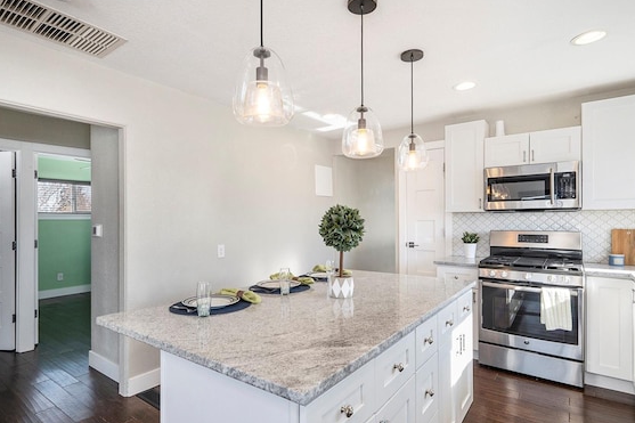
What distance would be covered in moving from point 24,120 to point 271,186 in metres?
2.62

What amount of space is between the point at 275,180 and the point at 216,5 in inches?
87.8

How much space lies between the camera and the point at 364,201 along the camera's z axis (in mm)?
5876

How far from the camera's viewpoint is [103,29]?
82.4 inches

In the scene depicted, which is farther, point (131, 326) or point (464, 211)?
point (464, 211)

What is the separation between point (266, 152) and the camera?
3.87m

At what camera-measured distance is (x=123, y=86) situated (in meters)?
2.70

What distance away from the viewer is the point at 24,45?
2231 mm

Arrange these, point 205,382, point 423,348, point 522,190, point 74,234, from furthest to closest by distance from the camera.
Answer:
point 74,234, point 522,190, point 423,348, point 205,382

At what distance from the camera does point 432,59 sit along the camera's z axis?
8.21 feet

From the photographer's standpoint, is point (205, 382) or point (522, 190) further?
point (522, 190)

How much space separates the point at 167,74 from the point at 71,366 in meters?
2.76

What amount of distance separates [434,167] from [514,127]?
866mm

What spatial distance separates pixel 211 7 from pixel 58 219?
5696 mm

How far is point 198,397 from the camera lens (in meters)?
1.20

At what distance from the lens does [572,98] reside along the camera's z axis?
10.9ft

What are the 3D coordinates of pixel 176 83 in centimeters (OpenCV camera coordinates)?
(-117, -106, 292)

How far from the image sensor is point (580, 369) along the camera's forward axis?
275 cm

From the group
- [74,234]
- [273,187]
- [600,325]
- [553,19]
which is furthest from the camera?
[74,234]

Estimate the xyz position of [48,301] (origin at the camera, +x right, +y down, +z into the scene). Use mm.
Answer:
(-4331, 1454, 5558)

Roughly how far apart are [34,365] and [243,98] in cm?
344

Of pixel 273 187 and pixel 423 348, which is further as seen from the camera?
pixel 273 187

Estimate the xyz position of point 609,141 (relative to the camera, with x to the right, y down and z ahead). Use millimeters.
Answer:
(2446, -580, 2942)
